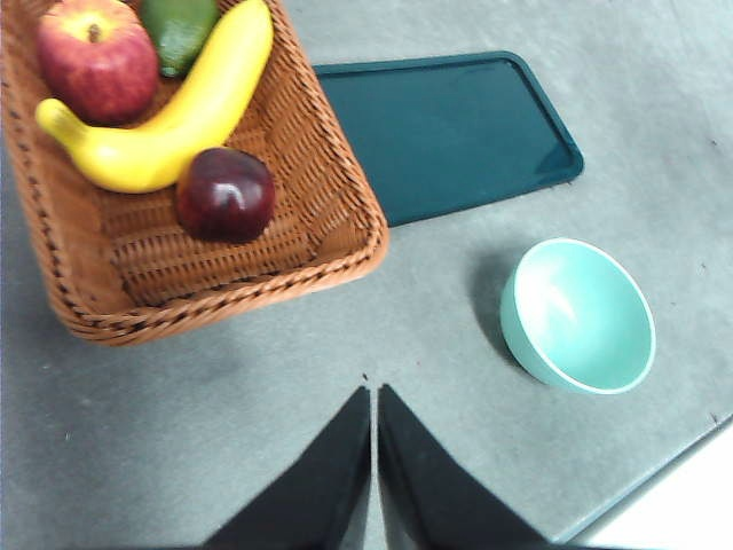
* **the bowl at (576, 317) → the banana at (141, 159) length:** 360 mm
* **the dark tray at (456, 132) distance from the basket at (128, 280):** 312 mm
* **gripper opening for the bowl at (576, 317):** 120 mm
